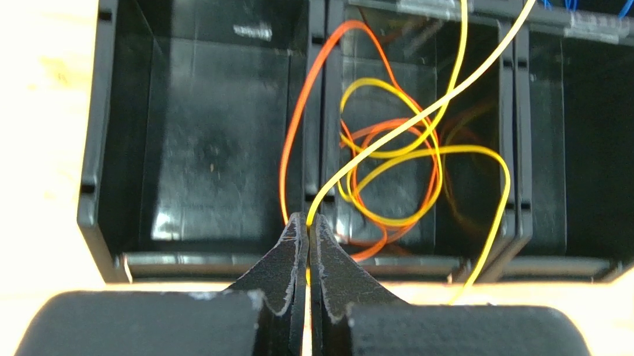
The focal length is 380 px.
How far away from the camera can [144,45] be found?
24.4 cm

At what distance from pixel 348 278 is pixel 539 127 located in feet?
1.016

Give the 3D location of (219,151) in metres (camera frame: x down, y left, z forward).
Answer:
(-0.019, 0.070, 0.271)

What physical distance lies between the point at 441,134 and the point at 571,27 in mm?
106

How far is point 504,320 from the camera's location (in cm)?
3.2

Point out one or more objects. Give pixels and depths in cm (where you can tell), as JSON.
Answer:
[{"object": "black divided tray", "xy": [91, 166], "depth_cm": 18.1}, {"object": "orange cable", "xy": [284, 157]}, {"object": "yellow cable", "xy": [423, 153]}]

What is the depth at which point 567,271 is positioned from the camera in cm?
27.3

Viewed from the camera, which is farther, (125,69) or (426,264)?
(426,264)

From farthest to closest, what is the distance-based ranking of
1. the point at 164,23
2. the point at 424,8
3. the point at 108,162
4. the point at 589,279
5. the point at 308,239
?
the point at 589,279
the point at 164,23
the point at 424,8
the point at 108,162
the point at 308,239

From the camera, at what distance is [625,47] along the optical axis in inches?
10.28

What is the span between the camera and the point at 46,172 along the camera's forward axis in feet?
0.820

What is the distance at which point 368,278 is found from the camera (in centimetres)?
8.6

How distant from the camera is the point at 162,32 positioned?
0.851 feet

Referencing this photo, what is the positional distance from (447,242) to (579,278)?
10.0 centimetres

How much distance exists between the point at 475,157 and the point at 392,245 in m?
0.089

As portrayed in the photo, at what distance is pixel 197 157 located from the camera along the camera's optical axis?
26.8 centimetres

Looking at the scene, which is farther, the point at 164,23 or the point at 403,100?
the point at 403,100

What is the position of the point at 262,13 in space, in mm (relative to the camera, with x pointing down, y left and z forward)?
(-102, 34, 233)
